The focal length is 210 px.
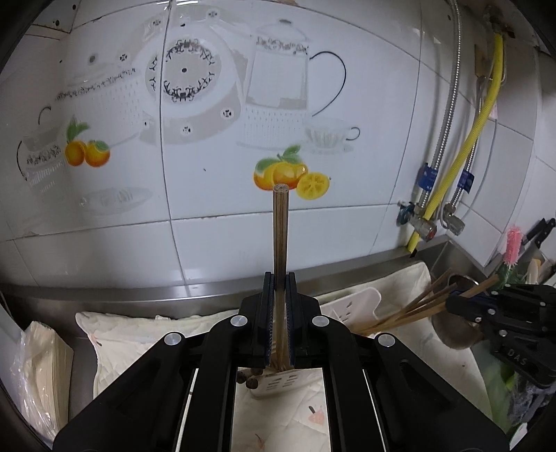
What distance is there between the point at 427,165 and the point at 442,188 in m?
0.086

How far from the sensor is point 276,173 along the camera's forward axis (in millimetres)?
240

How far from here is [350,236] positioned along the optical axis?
0.341m

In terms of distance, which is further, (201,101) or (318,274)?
(318,274)

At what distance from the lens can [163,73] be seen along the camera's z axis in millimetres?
141

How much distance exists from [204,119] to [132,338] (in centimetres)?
32.7

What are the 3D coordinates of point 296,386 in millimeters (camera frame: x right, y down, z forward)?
(23, 232, 243)

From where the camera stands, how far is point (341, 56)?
0.179m

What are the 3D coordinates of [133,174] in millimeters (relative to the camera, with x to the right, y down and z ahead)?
(-154, -53, 183)

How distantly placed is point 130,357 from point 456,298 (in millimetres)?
439

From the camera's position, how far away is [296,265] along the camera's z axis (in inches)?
13.17

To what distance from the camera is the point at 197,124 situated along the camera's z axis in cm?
18.2

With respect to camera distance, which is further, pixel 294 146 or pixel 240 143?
pixel 294 146

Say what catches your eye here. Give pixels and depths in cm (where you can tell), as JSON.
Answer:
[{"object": "wall tiles", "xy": [313, 70], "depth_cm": 18.3}, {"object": "chopsticks", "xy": [280, 236]}]

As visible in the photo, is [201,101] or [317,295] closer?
[201,101]

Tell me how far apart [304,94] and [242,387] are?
40.0 cm

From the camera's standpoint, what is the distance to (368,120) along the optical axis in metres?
0.235

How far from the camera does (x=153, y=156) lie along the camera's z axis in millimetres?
183
